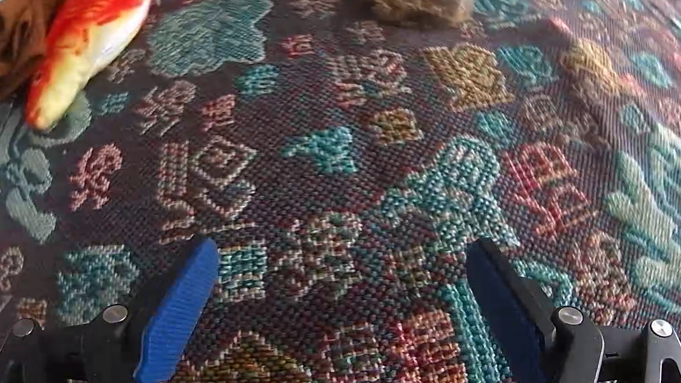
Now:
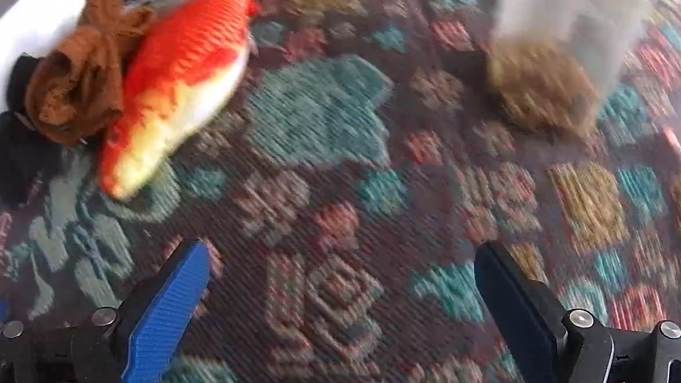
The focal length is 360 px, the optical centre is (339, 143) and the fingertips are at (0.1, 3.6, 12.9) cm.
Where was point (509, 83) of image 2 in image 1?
out of view
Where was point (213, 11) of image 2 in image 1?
out of view
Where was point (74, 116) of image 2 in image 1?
[6, 72]
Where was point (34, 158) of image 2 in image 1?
out of view
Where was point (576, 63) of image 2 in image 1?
out of view
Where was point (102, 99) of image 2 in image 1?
[29, 49]
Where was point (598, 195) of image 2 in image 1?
[474, 66]
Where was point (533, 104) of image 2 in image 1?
[402, 1]
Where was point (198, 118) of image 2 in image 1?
[107, 53]
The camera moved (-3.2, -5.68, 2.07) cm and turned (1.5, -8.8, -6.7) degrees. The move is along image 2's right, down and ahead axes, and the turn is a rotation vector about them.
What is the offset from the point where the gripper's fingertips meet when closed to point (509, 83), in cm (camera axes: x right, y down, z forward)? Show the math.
Match in image 1: out of view, so can't triangulate
Depth: about 20.6 cm
Right of the camera: about 10.7 cm
Down from the camera: about -3.7 cm
From the fingertips = (right, down, depth) - fingertips = (10.7, -3.7, 20.6) - (0.1, 3.6, 12.9) = (10.6, -7.3, 7.7) cm
Between the fingers? no
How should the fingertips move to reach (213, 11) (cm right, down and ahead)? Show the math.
Match in image 1: out of view, so can't triangulate
Depth: about 22.8 cm
Right of the camera: about -8.8 cm
Down from the camera: about -9.2 cm
From the fingertips = (right, down, depth) - fingertips = (-8.8, -9.2, 22.8) - (0.1, 3.6, 12.9) = (-8.9, -12.8, 9.9) cm
Between the fingers? no
